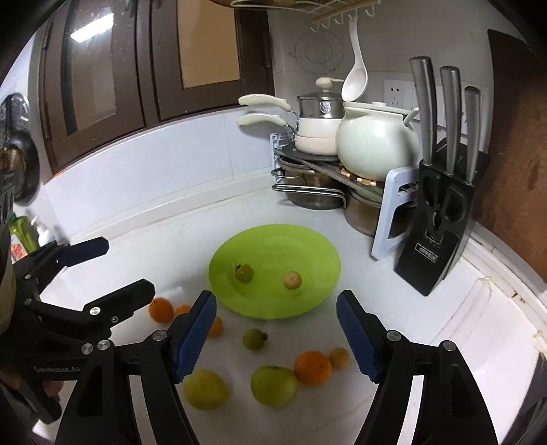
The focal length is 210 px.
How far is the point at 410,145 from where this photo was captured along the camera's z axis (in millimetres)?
254

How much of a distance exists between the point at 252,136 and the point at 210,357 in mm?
533

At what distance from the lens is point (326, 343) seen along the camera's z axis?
240 millimetres

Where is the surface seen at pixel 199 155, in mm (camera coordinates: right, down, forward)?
(-207, -211, 507)

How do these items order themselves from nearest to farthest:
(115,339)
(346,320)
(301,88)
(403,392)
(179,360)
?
(403,392) → (179,360) → (346,320) → (115,339) → (301,88)

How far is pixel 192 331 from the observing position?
0.257 ft

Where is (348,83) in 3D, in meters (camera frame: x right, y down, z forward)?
(0.152, -0.322, 0.345)

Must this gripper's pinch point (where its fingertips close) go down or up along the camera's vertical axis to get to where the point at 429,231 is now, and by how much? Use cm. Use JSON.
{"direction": "up", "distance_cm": 4.2}

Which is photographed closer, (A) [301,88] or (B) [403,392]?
(B) [403,392]

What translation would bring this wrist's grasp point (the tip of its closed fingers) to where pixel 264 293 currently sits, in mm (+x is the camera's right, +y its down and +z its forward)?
(-20, 51, 180)

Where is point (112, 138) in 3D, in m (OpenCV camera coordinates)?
(-0.460, -0.272, 0.410)

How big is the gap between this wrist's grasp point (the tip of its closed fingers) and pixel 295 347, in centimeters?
15.4

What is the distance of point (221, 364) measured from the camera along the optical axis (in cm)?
22.2

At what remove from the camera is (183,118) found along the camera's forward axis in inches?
18.72

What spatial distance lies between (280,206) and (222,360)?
39.0cm

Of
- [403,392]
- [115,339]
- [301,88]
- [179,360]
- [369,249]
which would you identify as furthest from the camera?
[301,88]

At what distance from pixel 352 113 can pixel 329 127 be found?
0.418 ft

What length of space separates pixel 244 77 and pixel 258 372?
0.681 meters

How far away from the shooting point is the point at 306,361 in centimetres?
19.3

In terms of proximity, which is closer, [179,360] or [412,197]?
[179,360]

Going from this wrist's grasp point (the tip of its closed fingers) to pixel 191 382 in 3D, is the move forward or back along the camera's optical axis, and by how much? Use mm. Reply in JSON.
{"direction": "forward", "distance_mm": 35}

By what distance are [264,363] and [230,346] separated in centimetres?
5.1

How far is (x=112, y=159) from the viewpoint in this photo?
394 mm

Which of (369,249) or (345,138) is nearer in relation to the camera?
(345,138)

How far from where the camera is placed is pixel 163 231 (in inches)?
19.02

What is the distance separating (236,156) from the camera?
0.554 metres

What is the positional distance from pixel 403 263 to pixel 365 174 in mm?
159
